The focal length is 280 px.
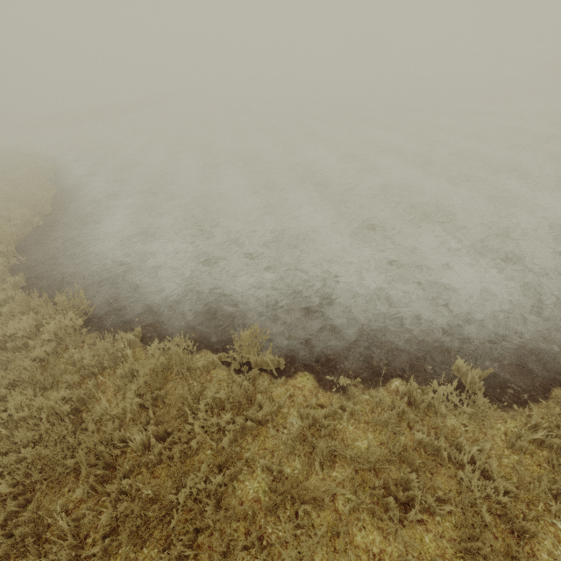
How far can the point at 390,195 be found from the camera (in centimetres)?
1001

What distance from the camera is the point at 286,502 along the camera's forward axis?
3.22m

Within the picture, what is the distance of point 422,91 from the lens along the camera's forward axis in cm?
3098

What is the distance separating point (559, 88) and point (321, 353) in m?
32.6

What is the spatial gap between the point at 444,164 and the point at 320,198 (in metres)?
6.11

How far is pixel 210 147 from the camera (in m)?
18.8

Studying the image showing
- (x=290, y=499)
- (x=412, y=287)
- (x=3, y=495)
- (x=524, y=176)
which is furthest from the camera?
(x=524, y=176)

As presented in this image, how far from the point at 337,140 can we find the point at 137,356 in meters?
16.8

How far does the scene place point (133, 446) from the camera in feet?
11.8

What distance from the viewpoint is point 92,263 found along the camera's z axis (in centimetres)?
802

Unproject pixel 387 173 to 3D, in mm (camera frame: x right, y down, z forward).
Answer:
(4503, -4540, 11859)

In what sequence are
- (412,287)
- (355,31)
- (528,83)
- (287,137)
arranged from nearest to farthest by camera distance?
(412,287), (287,137), (528,83), (355,31)

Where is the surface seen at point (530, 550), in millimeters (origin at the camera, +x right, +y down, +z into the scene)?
(2448, 2637, 2744)

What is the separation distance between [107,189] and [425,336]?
14649mm

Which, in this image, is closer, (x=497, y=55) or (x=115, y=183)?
(x=115, y=183)

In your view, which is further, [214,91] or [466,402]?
[214,91]

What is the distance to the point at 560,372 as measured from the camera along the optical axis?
163 inches

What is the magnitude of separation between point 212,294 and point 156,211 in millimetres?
6159

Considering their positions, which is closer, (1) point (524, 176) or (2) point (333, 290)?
(2) point (333, 290)

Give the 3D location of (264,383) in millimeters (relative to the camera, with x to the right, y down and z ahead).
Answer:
(-246, 1561, 4250)

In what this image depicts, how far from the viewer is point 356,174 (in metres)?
12.0
